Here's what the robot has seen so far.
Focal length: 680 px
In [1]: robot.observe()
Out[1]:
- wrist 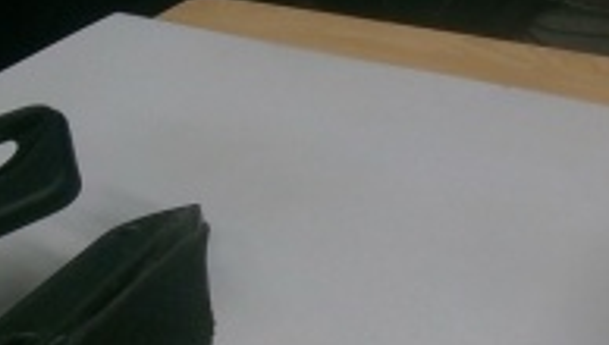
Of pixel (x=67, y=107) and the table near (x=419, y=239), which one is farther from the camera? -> Pixel (x=67, y=107).
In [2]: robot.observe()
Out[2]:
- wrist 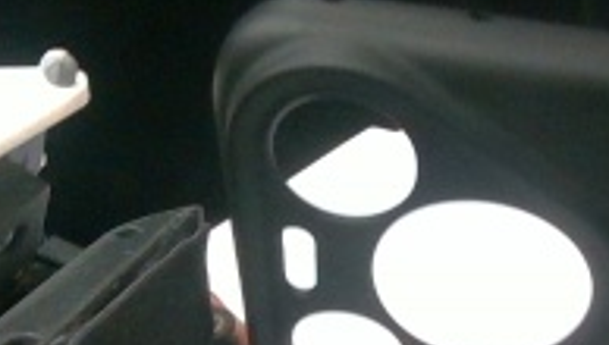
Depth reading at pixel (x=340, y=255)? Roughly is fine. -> 99 mm.
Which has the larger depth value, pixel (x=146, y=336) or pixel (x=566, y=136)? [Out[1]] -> Pixel (x=566, y=136).
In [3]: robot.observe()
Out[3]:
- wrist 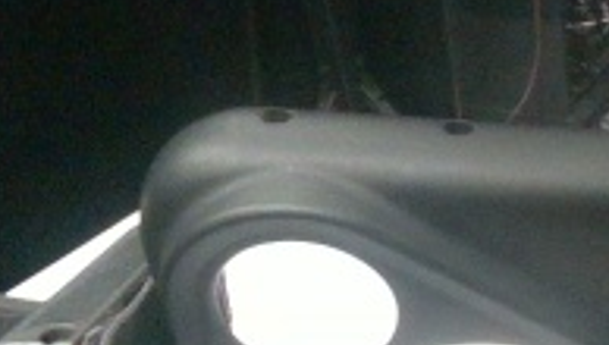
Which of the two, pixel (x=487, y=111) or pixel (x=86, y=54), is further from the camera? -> Pixel (x=487, y=111).
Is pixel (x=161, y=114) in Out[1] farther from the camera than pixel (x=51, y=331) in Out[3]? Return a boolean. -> True
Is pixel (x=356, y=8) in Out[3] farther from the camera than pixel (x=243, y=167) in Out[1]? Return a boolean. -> True
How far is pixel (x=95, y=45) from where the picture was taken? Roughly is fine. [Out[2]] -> 1066 mm.
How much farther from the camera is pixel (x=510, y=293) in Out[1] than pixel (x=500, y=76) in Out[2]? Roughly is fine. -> 215 mm.
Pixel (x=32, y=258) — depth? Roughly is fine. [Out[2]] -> 169 mm.
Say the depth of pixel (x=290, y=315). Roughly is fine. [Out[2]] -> 107 mm.
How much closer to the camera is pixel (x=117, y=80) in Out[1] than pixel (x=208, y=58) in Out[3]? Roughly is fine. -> 895 mm.
